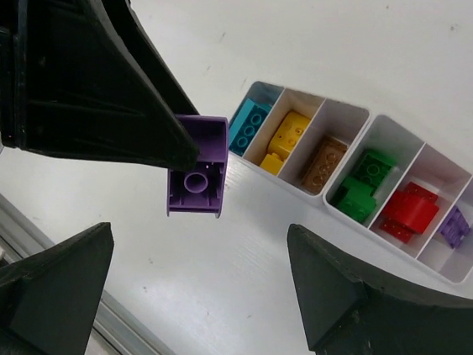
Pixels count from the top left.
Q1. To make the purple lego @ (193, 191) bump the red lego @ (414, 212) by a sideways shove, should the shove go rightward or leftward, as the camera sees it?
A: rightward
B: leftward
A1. A

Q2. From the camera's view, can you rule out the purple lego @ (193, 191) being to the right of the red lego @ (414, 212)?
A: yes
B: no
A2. A

